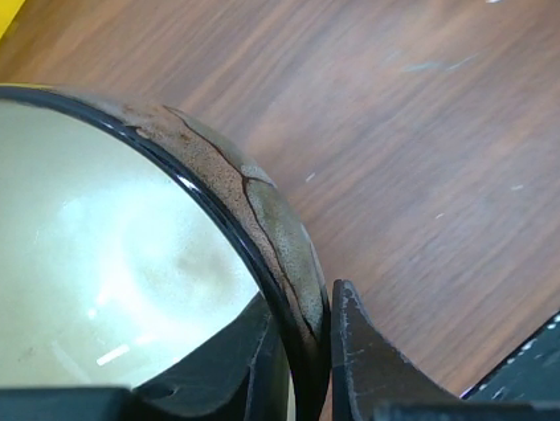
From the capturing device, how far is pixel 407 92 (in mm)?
293

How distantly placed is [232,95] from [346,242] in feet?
0.35

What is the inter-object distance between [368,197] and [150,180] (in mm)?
164

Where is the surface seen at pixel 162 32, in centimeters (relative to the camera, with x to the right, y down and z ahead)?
(-6.8, -10.3, 30.6)

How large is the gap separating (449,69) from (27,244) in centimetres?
23.3

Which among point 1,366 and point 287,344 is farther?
point 1,366

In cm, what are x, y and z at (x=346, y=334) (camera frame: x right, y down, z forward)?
(1.3, 2.3, 9.7)

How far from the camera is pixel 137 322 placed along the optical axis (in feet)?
0.60

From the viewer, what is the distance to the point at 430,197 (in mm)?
293

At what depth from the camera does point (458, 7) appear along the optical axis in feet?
0.95

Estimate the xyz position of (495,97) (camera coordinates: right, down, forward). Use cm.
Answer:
(12.6, -6.6, 28.8)

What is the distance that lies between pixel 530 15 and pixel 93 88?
0.26 metres

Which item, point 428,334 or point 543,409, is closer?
point 543,409

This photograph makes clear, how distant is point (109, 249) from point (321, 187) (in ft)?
0.49

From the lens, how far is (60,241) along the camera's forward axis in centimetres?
17.2

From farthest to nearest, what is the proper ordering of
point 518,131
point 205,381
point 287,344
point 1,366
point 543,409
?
point 518,131
point 1,366
point 287,344
point 205,381
point 543,409

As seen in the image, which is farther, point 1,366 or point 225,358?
point 1,366

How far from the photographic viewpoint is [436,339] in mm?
294

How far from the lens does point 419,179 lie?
29.3 centimetres

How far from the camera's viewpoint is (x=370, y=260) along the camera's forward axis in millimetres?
297

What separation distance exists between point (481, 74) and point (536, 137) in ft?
0.16

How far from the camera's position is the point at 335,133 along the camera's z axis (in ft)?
0.98

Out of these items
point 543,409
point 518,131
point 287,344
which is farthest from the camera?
point 518,131
